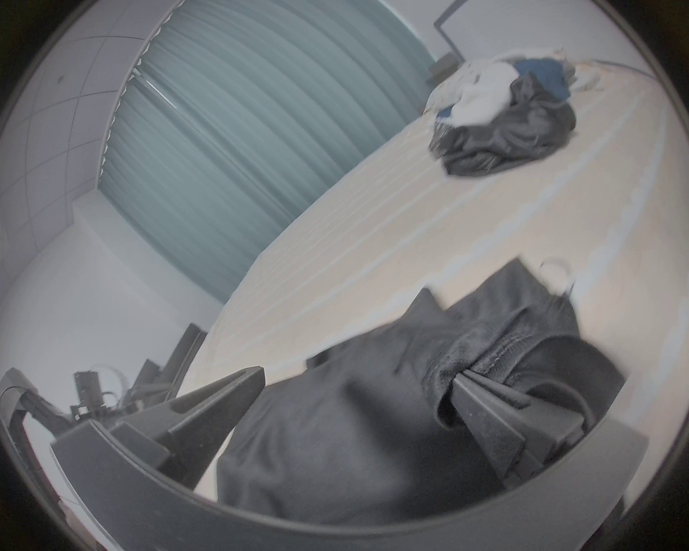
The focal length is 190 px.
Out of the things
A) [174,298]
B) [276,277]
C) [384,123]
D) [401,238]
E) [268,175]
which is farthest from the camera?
[174,298]

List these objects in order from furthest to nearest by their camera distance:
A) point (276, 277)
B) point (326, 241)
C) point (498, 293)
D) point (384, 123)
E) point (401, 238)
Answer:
1. point (384, 123)
2. point (276, 277)
3. point (326, 241)
4. point (401, 238)
5. point (498, 293)

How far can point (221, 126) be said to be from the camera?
105.7 cm

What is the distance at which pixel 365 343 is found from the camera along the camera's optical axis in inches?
6.03

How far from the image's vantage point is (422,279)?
16.1 cm

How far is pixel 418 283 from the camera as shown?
16.2cm

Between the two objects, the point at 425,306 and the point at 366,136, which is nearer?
the point at 425,306

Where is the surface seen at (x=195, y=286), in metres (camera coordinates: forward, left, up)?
(2.015, 1.927, -0.134)

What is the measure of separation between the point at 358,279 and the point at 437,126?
0.796 feet

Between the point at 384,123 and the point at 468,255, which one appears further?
the point at 384,123

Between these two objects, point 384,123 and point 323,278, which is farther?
point 384,123

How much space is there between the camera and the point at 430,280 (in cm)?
15.4

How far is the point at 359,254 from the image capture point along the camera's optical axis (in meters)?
0.273

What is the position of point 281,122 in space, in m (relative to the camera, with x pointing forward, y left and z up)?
(1.098, 0.468, 1.142)

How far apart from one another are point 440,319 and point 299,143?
155.5 cm

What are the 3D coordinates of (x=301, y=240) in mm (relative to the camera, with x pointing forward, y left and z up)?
(631, 148, 122)

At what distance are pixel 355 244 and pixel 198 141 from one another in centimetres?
182.9

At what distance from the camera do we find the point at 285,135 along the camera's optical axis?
45.82 inches

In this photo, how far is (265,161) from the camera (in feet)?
4.185

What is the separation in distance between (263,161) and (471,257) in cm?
163.1

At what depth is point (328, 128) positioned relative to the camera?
3.751 ft

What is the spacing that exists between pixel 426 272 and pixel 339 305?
0.357 feet

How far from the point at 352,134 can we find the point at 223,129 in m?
1.040
